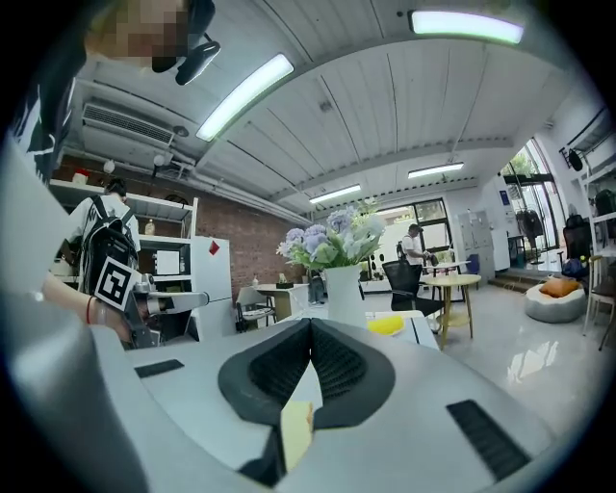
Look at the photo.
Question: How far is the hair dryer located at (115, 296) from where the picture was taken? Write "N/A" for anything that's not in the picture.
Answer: N/A

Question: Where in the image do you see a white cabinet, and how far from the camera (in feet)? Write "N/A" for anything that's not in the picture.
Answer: (209, 279), 5.6 feet

